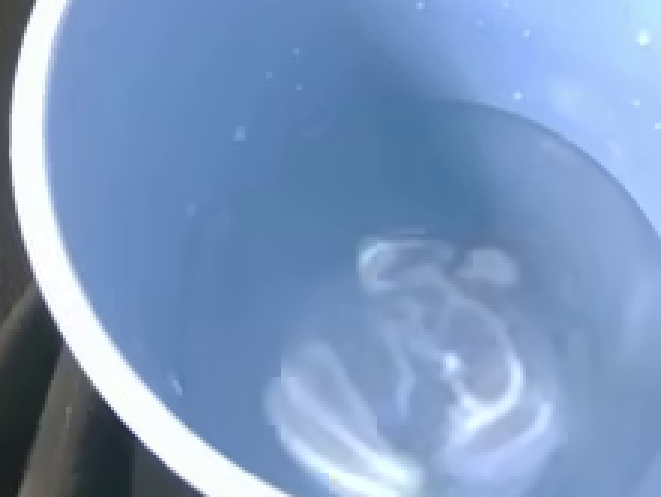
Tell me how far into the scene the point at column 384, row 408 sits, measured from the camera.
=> Approximately 14.8 centimetres.
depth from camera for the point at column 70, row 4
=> Approximately 9.1 centimetres.
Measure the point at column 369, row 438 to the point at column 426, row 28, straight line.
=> Approximately 6.1 centimetres.
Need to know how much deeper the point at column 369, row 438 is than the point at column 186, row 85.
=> Approximately 3.2 centimetres.
